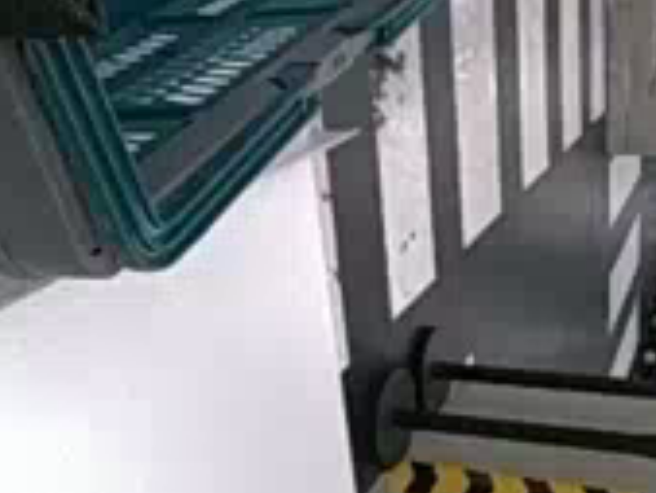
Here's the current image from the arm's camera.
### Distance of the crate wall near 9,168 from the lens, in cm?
Roughly 19.9 cm from the viewpoint.

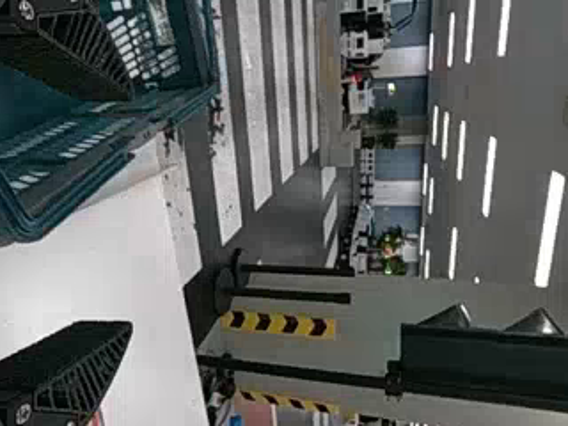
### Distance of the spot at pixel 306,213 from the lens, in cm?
Roughly 559.8 cm from the viewpoint.

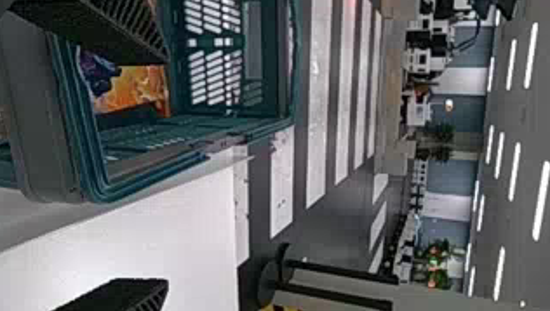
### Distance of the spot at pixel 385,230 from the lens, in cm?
Roughly 902.6 cm from the viewpoint.

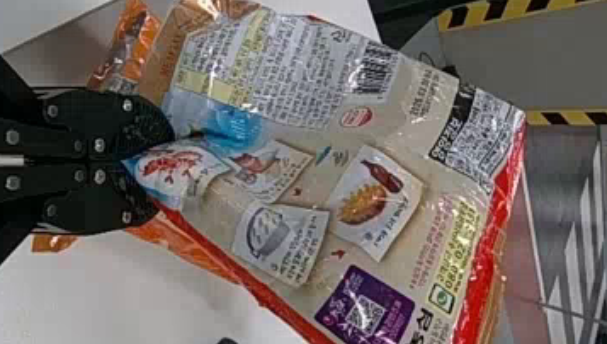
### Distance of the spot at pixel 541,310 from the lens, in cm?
Roughly 421.8 cm from the viewpoint.

